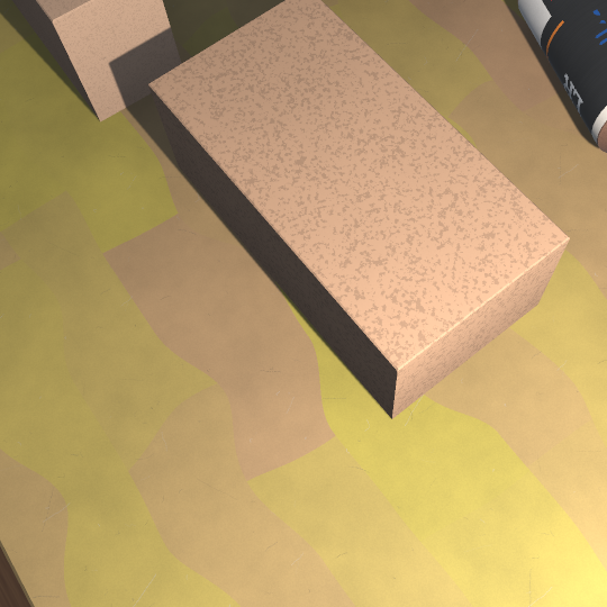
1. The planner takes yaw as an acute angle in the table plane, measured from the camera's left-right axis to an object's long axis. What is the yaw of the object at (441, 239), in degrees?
53
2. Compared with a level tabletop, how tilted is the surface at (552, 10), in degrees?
60
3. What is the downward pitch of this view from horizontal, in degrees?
66
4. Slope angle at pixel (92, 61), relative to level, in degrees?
90
